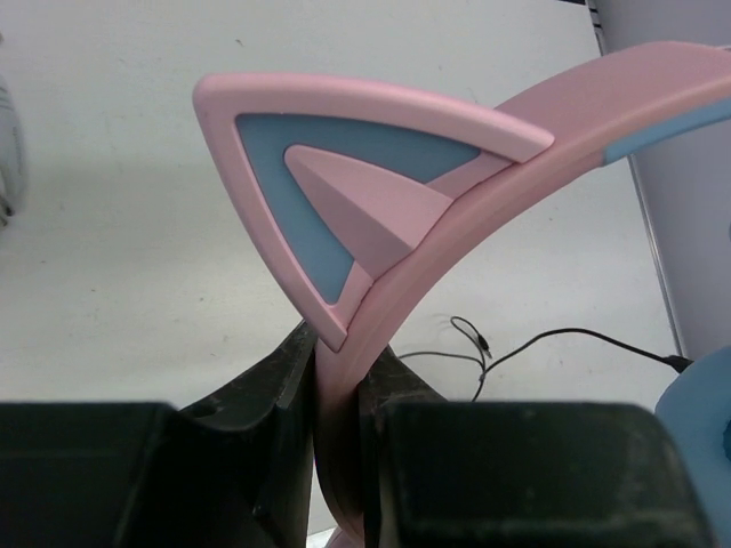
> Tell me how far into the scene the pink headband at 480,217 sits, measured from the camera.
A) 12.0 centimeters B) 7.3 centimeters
B
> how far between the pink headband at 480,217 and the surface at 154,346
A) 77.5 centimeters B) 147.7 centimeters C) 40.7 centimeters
C
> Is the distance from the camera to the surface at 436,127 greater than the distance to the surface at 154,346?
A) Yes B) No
B
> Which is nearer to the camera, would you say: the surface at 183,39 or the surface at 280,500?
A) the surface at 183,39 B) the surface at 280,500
B
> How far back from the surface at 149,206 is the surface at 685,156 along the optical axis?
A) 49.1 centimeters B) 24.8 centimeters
B
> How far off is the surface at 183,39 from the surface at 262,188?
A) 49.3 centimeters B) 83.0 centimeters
A
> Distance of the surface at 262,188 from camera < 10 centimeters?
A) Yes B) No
A
